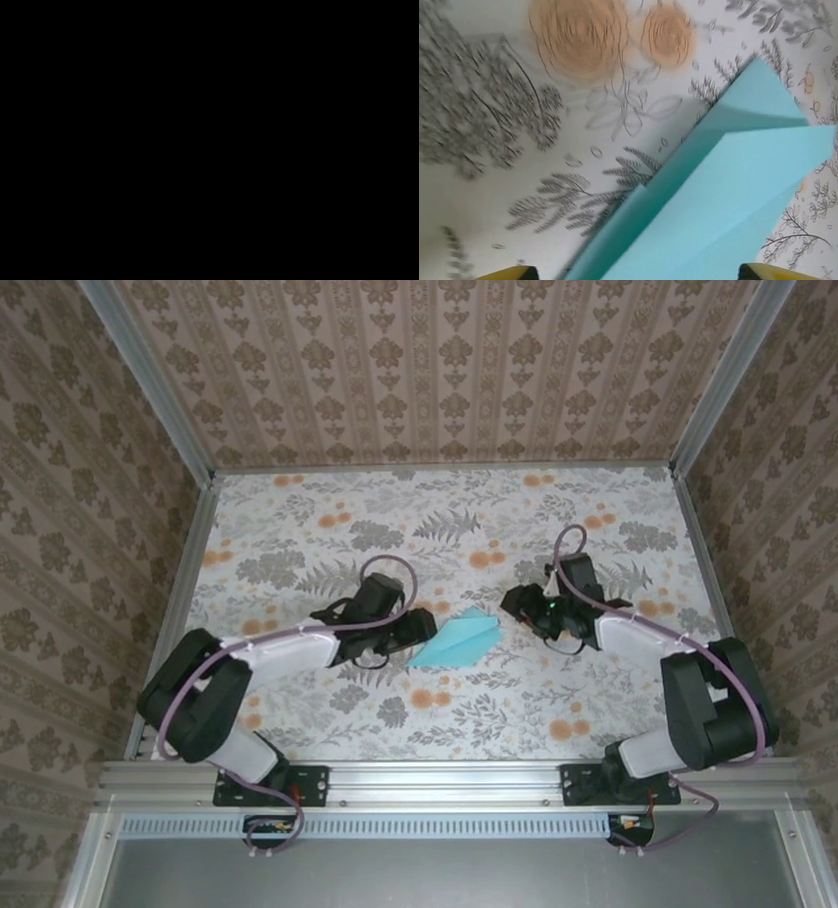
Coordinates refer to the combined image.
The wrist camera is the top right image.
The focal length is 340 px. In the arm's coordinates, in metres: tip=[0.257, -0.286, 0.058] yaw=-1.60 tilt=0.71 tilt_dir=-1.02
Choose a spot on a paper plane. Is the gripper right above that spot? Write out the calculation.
Paper plane: at (715, 209)
Going straight down, the gripper lands at: (570, 238)
Gap right in the picture ≈ 0.073 m
Gap up in the picture ≈ 0.002 m
Picture right, in the arm's axes = (cos(yaw), sin(yaw)) = (cos(-1.60), sin(-1.60)) = (-0.029, -1.000)
Picture up, in the arm's axes = (-sin(yaw), cos(yaw)) = (1.000, -0.029)
Move = gap right × picture right + gap up × picture up = 0.073 × (-0.029, -1.000) + 0.002 × (1.000, -0.029) = (0.000, -0.073) m
New position = tip + move = (0.257, -0.286) + (0.000, -0.073) = (0.257, -0.359) m
Length of the move = √(0.000² + (-0.073)²) = 0.073 m
Lined up (within 0.02 m)? 0.073 ≥ 0.02, so no
